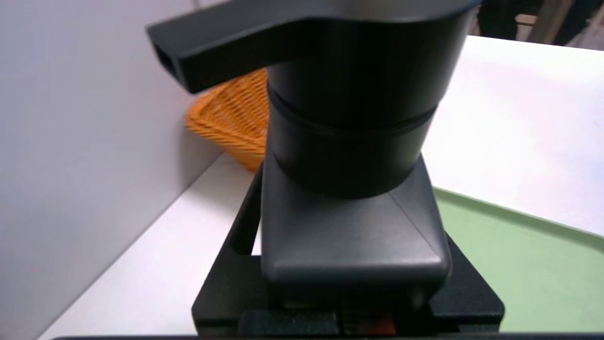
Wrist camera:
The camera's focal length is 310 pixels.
Give me the range from the camera to the pump bottle at column 351, row 117. No need to be exact. Tell me briefly.
Close to 6 cm.

Depth reading at the spot at pixel column 138, row 308? No need to be exact. Tell me briefly.
Approximately 28 cm.

Distance of the spot at pixel column 468, row 66 from the lens? No need to be exact. Tell me briefly.
49 cm or so.

Answer this for the image: the spot at pixel column 119, row 213 closer to the camera than the spot at pixel column 526, row 85? True or false?
True.

Depth reading at the spot at pixel column 70, row 88? No need to be exact. Tell me briefly.
Approximately 23 cm.

which is deeper the spot at pixel column 208, row 290 or the spot at pixel column 37, row 99
Answer in a sentence.
My answer is the spot at pixel column 37, row 99.

